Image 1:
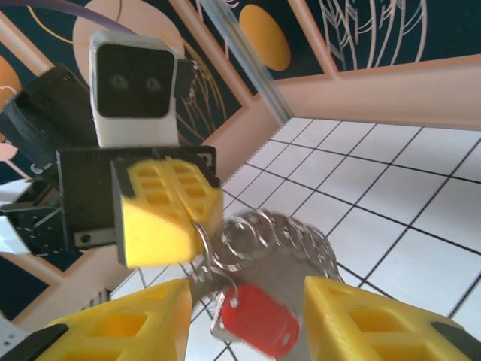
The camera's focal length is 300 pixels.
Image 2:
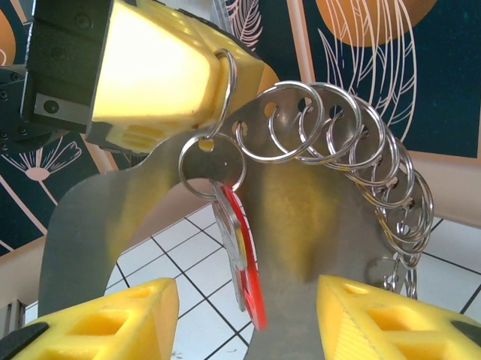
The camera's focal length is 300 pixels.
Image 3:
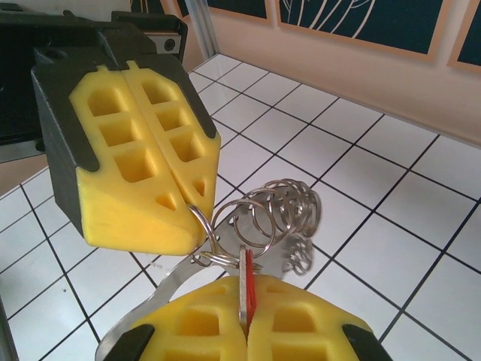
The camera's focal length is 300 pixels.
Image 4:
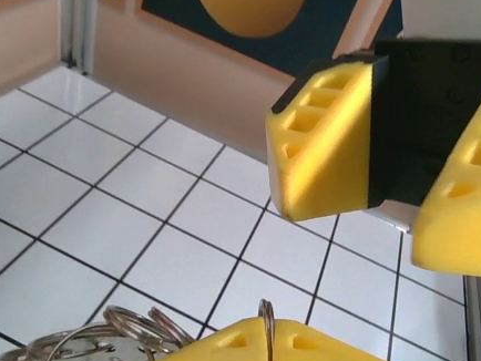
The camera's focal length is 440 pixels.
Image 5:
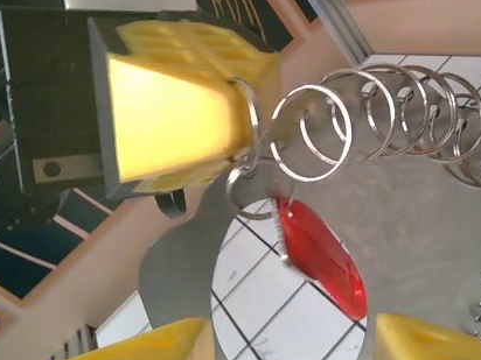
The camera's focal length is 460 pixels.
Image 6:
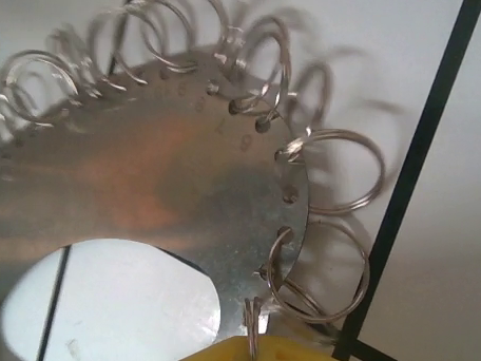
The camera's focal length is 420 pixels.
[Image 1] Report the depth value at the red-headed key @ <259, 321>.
12.3 cm
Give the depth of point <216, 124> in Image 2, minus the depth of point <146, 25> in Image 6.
-5.3 cm
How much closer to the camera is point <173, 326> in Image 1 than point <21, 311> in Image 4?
33.7 cm
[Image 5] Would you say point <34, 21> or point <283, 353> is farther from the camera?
Point <283, 353>
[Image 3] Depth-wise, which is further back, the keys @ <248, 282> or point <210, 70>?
Point <210, 70>
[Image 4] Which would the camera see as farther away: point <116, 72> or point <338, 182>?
Point <116, 72>
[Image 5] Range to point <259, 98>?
11.5 cm
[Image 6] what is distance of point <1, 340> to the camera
16.2 cm
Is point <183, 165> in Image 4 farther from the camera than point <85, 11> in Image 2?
Yes
